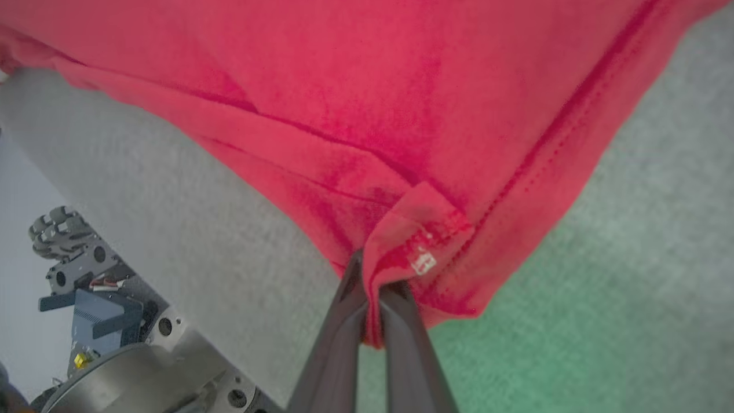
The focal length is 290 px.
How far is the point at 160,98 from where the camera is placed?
4.04 inches

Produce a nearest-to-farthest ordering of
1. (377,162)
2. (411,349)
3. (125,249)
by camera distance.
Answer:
(411,349)
(377,162)
(125,249)

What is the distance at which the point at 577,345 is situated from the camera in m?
0.080

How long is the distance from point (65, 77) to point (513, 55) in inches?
7.01

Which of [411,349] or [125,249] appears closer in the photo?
[411,349]

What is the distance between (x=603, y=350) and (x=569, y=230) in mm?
37

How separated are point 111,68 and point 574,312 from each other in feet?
0.618

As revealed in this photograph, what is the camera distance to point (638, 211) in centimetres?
7.0

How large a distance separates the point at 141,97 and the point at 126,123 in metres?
0.022

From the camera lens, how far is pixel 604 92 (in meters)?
0.065

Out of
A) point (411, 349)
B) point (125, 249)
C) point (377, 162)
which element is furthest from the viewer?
point (125, 249)

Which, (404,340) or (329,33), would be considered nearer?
(404,340)

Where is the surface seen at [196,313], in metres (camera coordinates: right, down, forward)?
(-0.076, 0.048, 0.125)

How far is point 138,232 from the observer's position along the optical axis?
128 millimetres

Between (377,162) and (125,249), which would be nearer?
(377,162)

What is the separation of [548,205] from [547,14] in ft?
0.153

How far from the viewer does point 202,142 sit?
0.104 metres

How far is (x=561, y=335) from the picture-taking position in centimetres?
8.2

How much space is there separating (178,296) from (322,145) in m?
0.101

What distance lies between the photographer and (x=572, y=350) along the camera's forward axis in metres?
0.081

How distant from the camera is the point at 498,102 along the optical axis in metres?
0.072

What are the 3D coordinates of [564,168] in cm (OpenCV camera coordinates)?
(4.9, -0.9, 7.0)

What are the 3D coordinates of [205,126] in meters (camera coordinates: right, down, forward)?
(-0.057, -0.028, 0.099)
